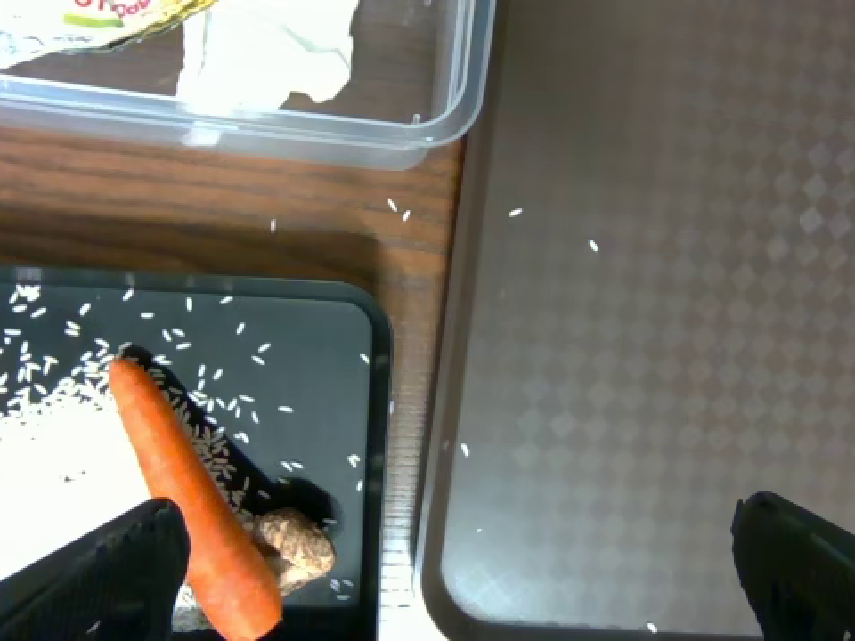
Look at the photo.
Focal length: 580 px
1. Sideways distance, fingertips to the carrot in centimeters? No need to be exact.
Left by 10 centimeters
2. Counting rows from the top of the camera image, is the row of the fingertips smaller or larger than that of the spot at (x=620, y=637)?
Smaller
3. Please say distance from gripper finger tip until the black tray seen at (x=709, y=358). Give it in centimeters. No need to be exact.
26 centimeters
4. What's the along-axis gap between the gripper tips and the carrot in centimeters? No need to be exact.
10 centimeters
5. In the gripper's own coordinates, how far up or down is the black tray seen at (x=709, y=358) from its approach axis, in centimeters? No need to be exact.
Down by 8 centimeters
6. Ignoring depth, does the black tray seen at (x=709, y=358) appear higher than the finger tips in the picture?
Yes
